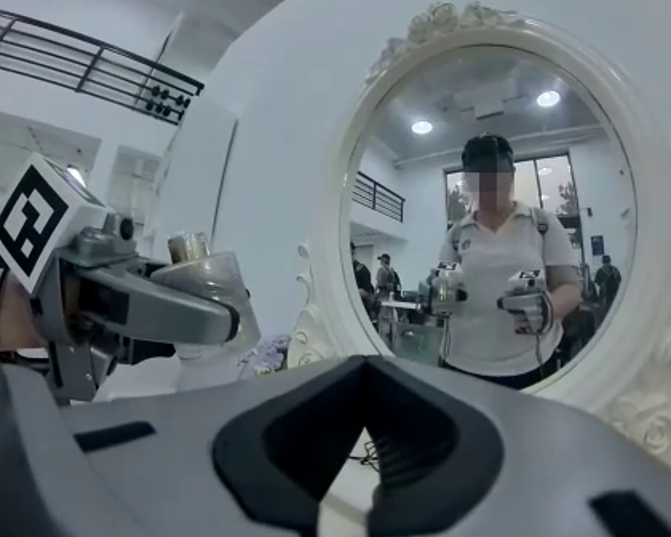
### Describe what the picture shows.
A gripper's camera faces an ornate white oval mirror reflecting a person in a white shirt who holds a gripper in each hand, while another gripper with a black-and-white marker holds a pale object on the left.

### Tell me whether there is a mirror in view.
Yes, there is a mirror.

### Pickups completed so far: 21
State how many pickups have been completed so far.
So far, 21 pickups have been completed.

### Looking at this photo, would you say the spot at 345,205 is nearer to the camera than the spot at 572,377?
No.

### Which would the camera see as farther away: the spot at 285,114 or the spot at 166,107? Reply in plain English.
Of the spot at 285,114 and the spot at 166,107, the more distant from the viewpoint is the spot at 166,107.

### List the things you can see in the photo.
There are grey grippers, an ornate white oval mirror, a person's reflection, a black railing, white walls and some purple flowers.

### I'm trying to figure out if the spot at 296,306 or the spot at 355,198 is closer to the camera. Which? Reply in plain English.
Of the spot at 355,198 and the spot at 296,306, the one nearer the lens is the spot at 355,198.

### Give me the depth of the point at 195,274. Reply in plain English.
The estimated depth of the point at 195,274 from the camera is 14.1 centimeters.

